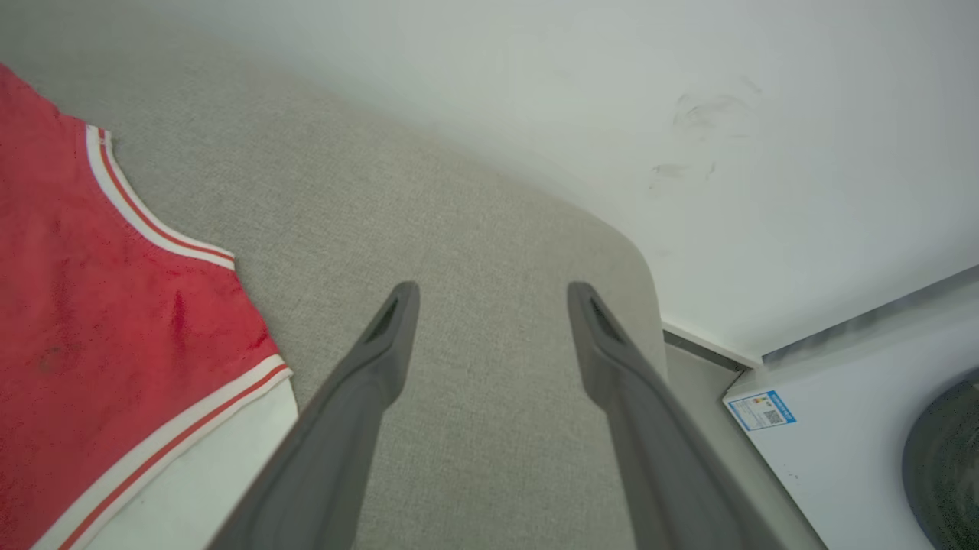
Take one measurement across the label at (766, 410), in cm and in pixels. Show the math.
Actual size ~ 10.3 cm
Edges: (738, 418), (785, 406)
Size in pixels = sqrt((785 - 738)**2 + (418 - 406)**2) = 49 px
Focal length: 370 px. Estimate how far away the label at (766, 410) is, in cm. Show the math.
Distance from the camera = focal length * actual size / size in pixels = 370 * 10.3 / 49 = 77.8 cm
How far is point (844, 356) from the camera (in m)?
0.662
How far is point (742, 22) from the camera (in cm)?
40.4
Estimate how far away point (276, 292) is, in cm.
25.0
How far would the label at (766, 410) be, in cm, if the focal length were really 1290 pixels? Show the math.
Distance from the camera = focal length * actual size / size in pixels = 1290 * 10.3 / 49 = 271.2 cm
